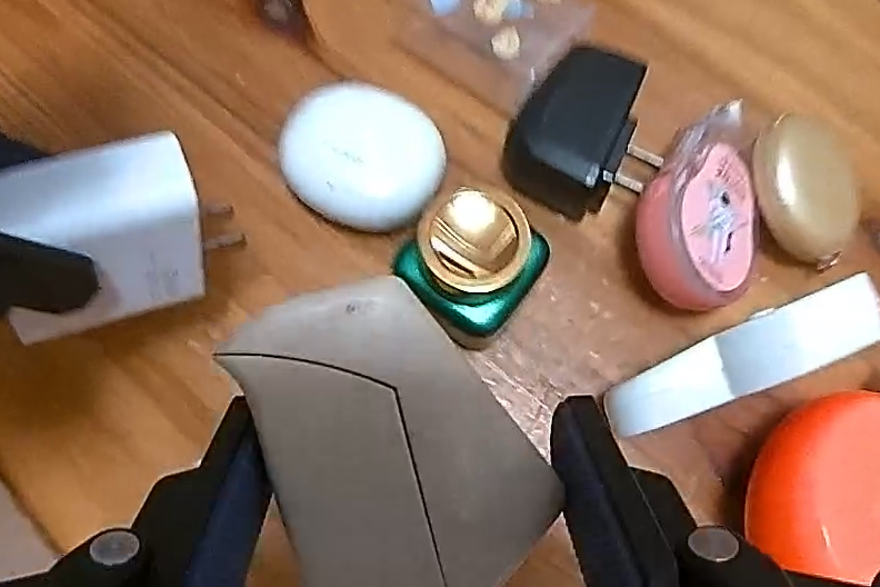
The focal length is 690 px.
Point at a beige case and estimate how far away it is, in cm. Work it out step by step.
Location: (415, 491)
Edges: (278, 500), (509, 416)
Size in pixels = sqrt((509 - 278)**2 + (500 - 416)**2) = 246 px
Actual size ~ 3.9 cm
Depth = focal length * actual size / size in pixels = 690 * 3.9 / 246 = 10.9 cm
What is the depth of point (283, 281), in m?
0.222
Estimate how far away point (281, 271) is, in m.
0.223
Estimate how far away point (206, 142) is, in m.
0.241
